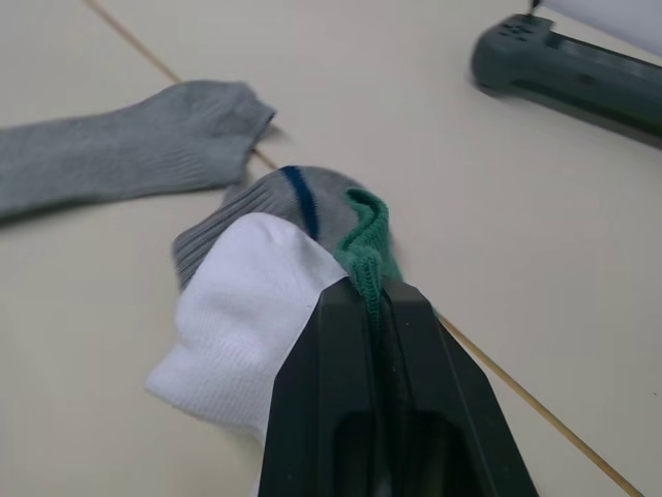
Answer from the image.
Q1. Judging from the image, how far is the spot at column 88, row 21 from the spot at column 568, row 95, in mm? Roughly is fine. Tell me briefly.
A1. They're about 382 mm apart.

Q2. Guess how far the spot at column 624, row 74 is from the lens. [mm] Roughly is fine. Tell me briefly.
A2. It's roughly 277 mm from the lens.

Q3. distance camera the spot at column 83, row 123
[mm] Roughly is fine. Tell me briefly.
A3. Roughly 236 mm from the viewpoint.

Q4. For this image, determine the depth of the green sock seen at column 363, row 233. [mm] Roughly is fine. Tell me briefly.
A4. 110 mm from the camera.

